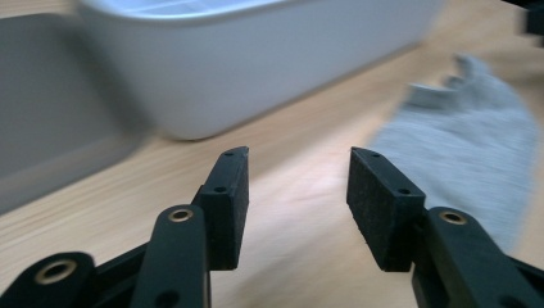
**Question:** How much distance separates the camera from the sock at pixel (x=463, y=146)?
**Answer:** 7.5 inches.

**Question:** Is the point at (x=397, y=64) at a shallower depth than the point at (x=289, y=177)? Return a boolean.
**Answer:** False

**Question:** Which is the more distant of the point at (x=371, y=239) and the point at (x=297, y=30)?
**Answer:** The point at (x=297, y=30).

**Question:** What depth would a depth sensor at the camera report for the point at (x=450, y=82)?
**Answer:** 9.6 inches.

